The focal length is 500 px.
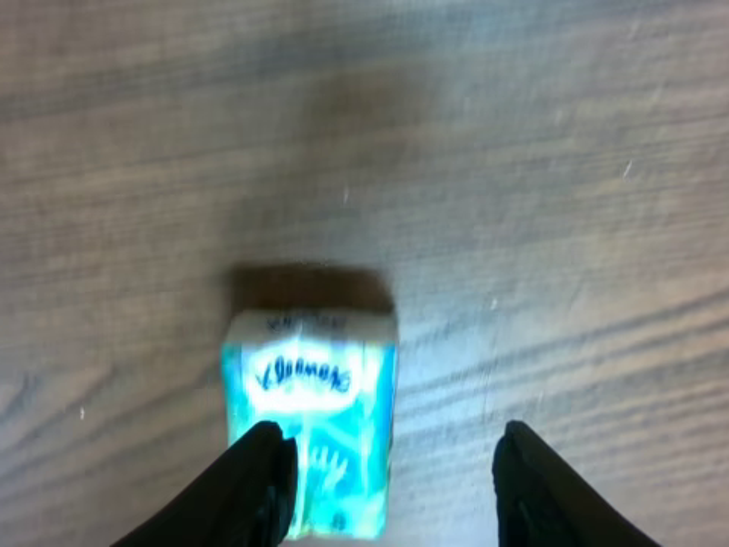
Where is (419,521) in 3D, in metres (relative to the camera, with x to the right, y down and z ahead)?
(0.022, 0.099, 0.196)

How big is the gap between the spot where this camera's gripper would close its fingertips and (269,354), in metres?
0.06

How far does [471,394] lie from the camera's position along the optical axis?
17.3 cm

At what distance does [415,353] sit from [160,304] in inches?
3.42

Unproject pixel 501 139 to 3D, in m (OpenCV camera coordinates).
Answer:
(0.040, -0.039, 0.142)

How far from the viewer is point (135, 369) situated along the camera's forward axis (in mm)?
175

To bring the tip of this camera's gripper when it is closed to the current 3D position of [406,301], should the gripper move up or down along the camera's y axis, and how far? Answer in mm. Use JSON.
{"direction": "up", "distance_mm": 25}

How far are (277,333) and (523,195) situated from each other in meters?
0.08

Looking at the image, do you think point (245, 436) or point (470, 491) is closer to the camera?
point (245, 436)

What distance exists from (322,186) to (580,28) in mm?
84

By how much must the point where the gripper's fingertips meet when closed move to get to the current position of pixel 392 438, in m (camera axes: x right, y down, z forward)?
(0.009, 0.027, 0.086)

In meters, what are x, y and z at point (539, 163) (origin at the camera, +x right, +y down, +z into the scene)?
(0.052, -0.033, 0.144)

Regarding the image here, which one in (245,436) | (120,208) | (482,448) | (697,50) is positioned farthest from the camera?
(482,448)

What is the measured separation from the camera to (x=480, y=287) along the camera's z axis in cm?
15.9

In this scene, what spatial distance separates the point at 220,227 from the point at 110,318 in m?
0.05

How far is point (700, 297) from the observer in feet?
0.52

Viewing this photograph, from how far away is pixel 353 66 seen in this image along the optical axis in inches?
5.39

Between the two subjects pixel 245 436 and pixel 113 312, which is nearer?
pixel 245 436

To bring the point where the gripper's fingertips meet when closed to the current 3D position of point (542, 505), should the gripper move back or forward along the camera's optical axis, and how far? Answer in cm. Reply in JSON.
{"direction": "back", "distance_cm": 2.8}

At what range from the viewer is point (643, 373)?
6.61 inches

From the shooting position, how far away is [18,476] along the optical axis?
0.637ft

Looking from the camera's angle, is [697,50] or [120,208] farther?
[120,208]

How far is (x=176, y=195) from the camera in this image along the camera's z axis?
5.97 inches

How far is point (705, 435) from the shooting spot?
0.579 ft

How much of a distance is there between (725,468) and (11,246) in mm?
265

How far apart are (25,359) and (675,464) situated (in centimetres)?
24.0

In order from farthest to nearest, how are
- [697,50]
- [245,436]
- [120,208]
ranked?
1. [120,208]
2. [697,50]
3. [245,436]
